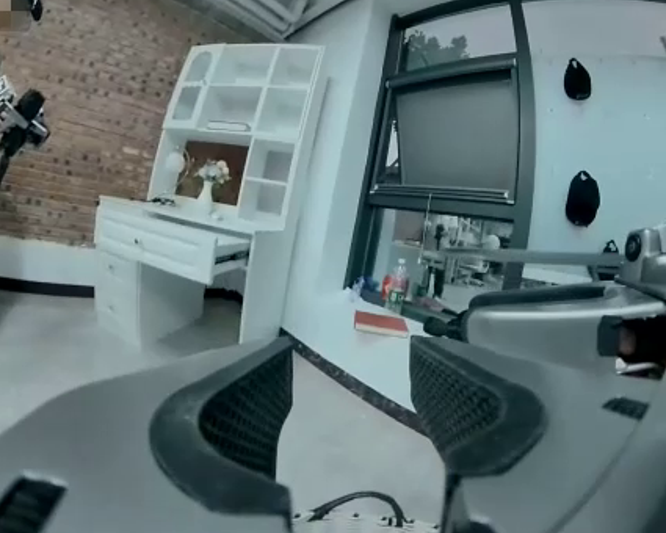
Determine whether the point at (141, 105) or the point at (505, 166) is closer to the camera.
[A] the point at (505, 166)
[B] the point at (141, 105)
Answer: [A]
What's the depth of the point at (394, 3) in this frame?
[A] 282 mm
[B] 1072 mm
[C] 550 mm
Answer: [B]
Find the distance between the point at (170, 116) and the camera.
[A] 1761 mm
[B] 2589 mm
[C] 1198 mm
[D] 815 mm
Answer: [C]
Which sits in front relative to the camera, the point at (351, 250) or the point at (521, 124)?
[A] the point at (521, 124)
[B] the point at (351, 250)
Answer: [A]
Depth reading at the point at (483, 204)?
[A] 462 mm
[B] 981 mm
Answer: [B]
